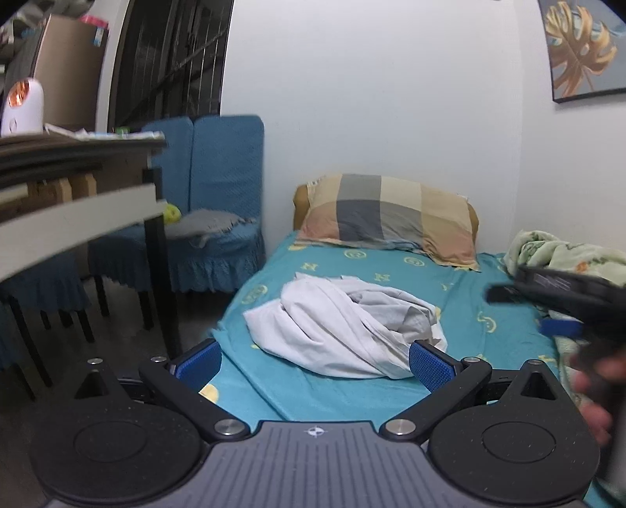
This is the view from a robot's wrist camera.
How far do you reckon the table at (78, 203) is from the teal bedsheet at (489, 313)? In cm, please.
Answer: Approximately 98.6 cm.
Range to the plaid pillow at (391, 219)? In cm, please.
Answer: It's 108.8 cm away.
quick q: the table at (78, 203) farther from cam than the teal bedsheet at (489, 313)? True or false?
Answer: False.
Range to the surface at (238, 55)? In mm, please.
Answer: Depth: 1159 mm.
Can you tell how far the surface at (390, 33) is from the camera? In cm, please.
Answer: Around 104.3 cm.
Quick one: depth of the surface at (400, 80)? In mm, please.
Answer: It's 1131 mm away.
